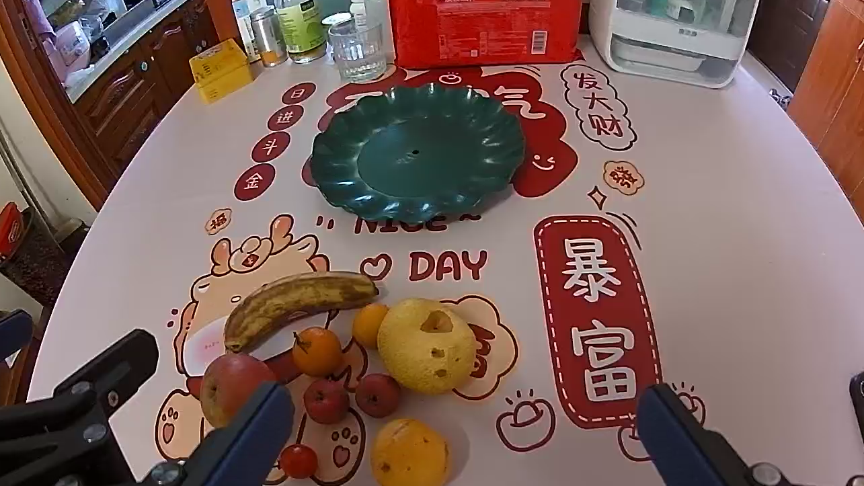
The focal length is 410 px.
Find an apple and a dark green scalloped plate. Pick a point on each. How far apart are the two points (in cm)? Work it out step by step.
Apple: at (378, 392), depth ≈ 27.7 cm
Dark green scalloped plate: at (412, 156), depth ≈ 45.1 cm
Difference across the image ≈ 21.4 cm
Depth difference = 45.1 − 27.7 = 17.4 cm
Straight-line distance = √(difference across the image² + depth difference²) = √(21.4² + 17.4²) = 27.6 cm
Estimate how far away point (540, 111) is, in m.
0.511
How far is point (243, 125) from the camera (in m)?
0.528
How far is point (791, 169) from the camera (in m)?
0.456
